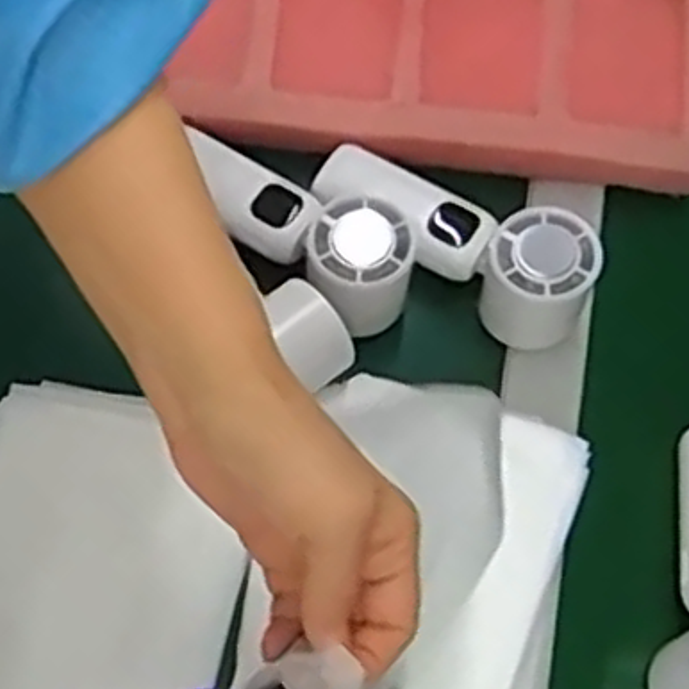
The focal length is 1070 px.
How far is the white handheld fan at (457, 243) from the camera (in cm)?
56.1
